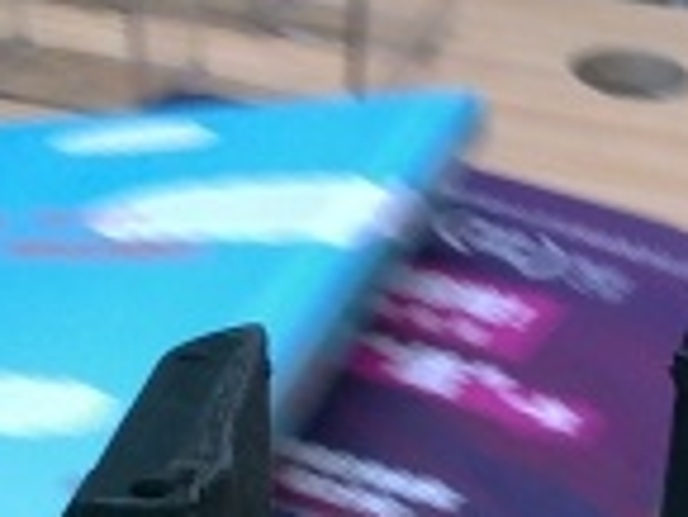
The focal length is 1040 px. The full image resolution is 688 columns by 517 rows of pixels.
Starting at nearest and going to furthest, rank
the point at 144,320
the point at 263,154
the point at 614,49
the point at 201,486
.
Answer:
the point at 201,486, the point at 144,320, the point at 263,154, the point at 614,49

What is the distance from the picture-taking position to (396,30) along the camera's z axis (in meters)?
0.38

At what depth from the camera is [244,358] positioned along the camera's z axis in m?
0.10

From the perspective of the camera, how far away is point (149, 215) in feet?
0.70

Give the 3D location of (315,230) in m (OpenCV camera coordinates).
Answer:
(-0.005, -0.005, 0.190)

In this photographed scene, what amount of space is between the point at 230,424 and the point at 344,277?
9.5 centimetres

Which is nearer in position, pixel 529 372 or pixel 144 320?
pixel 144 320

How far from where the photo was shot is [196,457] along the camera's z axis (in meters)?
0.08

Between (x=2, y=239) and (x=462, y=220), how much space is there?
10.4 centimetres

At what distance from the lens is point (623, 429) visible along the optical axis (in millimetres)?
188

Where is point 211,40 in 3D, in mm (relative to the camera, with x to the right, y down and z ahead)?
(-55, -91, 453)

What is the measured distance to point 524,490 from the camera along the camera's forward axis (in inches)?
6.90

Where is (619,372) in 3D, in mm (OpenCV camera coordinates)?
(55, 23, 203)

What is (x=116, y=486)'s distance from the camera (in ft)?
0.24

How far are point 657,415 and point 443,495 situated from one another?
47mm

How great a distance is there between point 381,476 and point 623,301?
0.08m

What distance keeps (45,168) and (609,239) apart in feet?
0.44

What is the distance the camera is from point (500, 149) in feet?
1.24

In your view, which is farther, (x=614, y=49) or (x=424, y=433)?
(x=614, y=49)

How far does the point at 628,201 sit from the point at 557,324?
147 millimetres

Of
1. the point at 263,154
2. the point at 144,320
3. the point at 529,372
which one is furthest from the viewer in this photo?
the point at 263,154

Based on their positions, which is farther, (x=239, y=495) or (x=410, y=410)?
(x=410, y=410)

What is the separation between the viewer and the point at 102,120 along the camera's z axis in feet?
0.89
